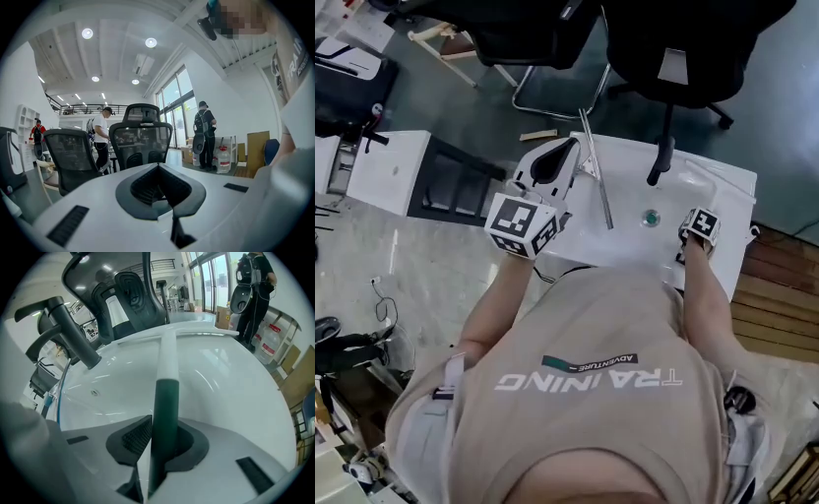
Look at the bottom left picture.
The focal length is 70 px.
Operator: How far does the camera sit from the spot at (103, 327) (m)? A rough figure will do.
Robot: Roughly 0.36 m.
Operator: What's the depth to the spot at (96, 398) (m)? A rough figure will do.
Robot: Roughly 0.13 m.
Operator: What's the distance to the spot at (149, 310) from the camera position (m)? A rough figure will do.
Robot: Roughly 0.33 m.
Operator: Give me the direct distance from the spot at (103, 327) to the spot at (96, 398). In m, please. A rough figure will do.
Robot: Roughly 0.49 m.
